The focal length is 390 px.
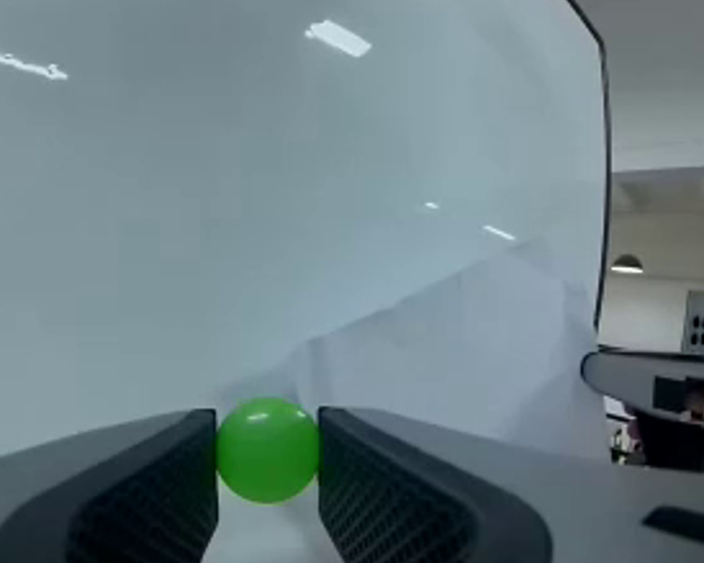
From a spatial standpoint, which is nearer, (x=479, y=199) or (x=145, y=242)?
(x=145, y=242)

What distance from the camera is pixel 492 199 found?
1.155 feet

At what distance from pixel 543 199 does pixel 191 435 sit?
433 millimetres

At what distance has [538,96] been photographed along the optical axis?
1.332 feet

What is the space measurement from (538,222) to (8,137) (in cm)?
46.1

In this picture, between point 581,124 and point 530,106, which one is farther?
point 581,124

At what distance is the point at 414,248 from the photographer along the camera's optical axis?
0.958 ft

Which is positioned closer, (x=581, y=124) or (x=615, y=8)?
(x=581, y=124)

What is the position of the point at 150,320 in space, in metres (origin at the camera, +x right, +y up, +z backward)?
(-0.100, -0.022, -0.180)

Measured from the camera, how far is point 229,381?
0.693 ft

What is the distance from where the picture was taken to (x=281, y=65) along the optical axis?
8.17 inches

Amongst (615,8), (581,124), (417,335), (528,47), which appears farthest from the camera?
(615,8)

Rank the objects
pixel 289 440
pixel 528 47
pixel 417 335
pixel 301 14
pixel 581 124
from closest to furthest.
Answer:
pixel 289 440 < pixel 301 14 < pixel 417 335 < pixel 528 47 < pixel 581 124

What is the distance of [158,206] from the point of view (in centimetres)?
17.5

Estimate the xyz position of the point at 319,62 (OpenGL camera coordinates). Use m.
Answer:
(-0.017, 0.140, -0.224)

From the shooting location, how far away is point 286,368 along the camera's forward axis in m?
0.234

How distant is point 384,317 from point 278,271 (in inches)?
3.58

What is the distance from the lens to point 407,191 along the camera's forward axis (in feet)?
0.925

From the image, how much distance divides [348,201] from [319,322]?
0.080 m

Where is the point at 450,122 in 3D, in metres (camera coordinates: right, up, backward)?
(0.086, 0.131, -0.308)

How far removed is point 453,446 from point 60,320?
17.1 cm

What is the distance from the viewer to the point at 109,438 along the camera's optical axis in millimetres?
80

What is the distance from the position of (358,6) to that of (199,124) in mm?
156
